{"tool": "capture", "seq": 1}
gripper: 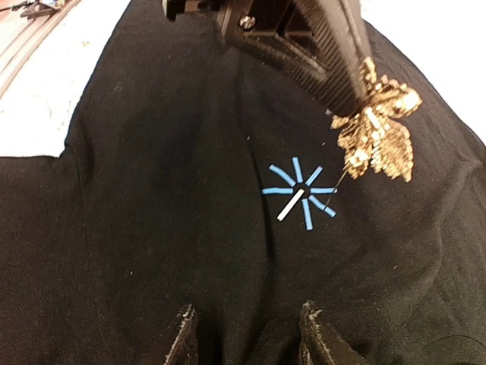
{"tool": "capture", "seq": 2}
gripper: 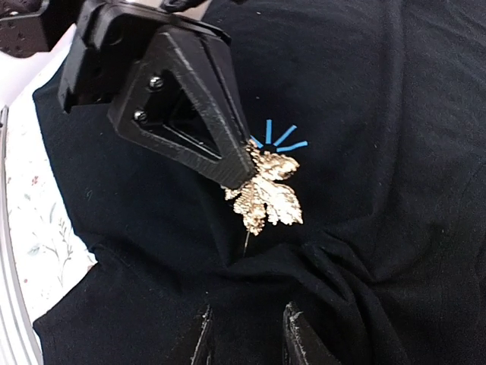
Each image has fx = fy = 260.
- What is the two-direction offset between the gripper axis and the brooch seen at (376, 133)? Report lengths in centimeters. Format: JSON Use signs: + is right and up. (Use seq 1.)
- {"right_cm": 4.4, "up_cm": 6.8}
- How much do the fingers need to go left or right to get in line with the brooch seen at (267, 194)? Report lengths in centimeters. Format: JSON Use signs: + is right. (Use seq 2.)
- {"right_cm": 0.9}
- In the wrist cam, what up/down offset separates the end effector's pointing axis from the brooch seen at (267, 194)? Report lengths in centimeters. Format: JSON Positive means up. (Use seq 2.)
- {"up_cm": 3.4}
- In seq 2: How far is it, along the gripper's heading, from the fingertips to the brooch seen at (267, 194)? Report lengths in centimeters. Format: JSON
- {"answer_cm": 3.8}
